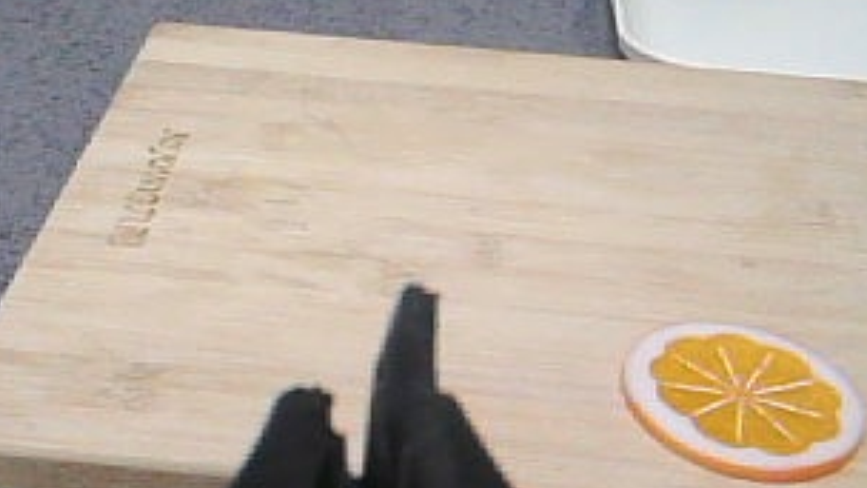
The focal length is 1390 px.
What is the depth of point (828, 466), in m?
0.328
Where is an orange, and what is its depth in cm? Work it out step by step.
Position in the image: (742, 400)
Endpoints: (625, 362), (860, 440)
Apparent span = √((860 - 625)² + (440 - 362)²) = 248 px
True span ≈ 5.8 cm
Depth = focal length · true span / apparent span = 1390 · 5.8 / 248 = 32.5 cm
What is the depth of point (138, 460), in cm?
32.3
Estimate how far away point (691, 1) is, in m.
0.612
